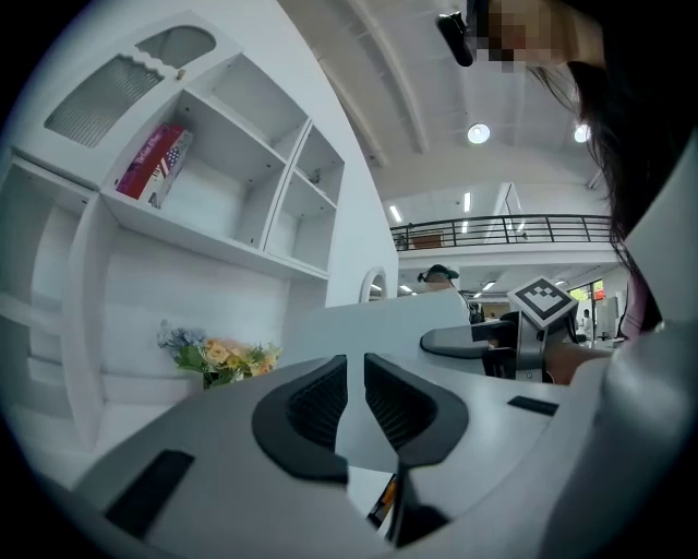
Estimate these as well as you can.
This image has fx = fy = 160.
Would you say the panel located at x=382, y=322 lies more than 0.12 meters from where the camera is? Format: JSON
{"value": true}

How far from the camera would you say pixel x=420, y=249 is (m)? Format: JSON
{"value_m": 4.13}

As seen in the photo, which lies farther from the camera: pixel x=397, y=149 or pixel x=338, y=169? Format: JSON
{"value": "pixel x=397, y=149"}

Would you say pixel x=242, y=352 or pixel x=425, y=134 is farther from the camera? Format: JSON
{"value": "pixel x=425, y=134"}

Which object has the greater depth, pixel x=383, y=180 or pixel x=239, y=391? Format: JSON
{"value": "pixel x=383, y=180"}

